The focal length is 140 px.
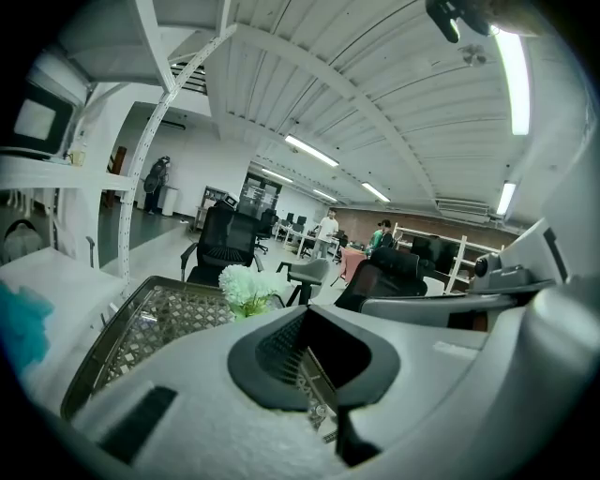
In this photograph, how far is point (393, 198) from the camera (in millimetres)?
4148

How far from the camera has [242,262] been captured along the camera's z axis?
1.195 m

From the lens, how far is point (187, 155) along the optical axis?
281.9cm

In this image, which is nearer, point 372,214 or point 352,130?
point 352,130

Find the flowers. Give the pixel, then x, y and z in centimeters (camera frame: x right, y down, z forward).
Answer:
(248, 282), at (-8.9, 7.6, 22.1)

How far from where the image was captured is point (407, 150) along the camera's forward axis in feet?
6.077

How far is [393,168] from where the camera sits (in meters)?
2.654

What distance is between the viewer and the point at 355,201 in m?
5.313

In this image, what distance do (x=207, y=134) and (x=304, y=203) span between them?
3778 mm

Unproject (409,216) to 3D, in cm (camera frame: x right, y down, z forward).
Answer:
(343.9, -68.3, 394.2)

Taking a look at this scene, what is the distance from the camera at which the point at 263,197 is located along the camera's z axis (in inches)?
190.41

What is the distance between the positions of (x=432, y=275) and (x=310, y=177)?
4.699m

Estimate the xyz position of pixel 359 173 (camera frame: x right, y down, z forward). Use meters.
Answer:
(1.548, -1.734, 3.543)

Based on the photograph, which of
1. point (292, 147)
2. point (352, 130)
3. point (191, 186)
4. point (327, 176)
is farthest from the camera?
point (327, 176)

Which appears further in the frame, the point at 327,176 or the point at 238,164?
the point at 327,176

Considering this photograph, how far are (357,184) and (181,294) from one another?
4485 millimetres

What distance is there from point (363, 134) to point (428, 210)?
328.9 centimetres

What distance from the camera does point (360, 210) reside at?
17.128ft
